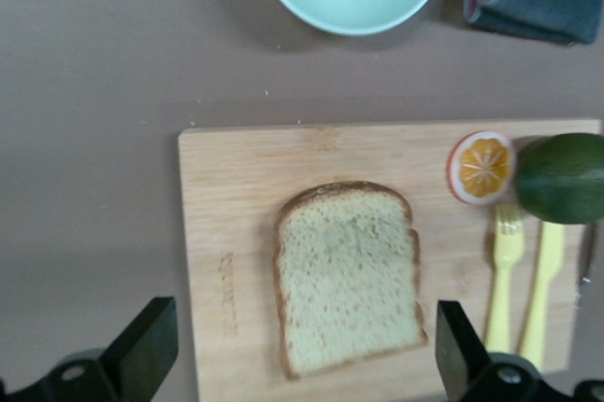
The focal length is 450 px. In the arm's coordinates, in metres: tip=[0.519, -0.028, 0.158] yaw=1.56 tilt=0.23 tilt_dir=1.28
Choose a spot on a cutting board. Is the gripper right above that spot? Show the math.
Cutting board: pixel (241, 173)
Spot straight below the gripper: (273, 195)
Error right in the picture ≈ -0.021 m
Error up in the picture ≈ 0.018 m
Picture right, in the arm's axes = (cos(yaw), sin(yaw)) = (cos(1.56), sin(1.56)) = (0.011, 1.000)
Picture up, in the arm's axes = (-sin(yaw), cos(yaw)) = (-1.000, 0.011)
Move = error right × picture right + error up × picture up = -0.021 × (0.011, 1.000) + 0.018 × (-1.000, 0.011) = (-0.018, -0.021) m
New position = tip + move = (0.519, -0.028) + (-0.018, -0.021) = (0.501, -0.049) m
Distance to move = √((-0.018)² + (-0.021)²) = 0.028 m
Lined up (within 0.02 m)? 0.028 ≥ 0.02, so no
